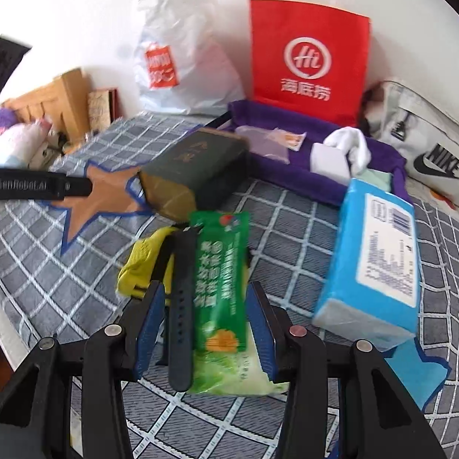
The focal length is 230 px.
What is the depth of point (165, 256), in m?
0.19
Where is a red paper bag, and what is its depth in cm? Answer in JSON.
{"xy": [309, 49], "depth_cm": 28.7}
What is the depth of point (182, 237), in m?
0.20
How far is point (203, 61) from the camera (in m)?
0.35
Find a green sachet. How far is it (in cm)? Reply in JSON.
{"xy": [220, 315], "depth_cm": 15.5}
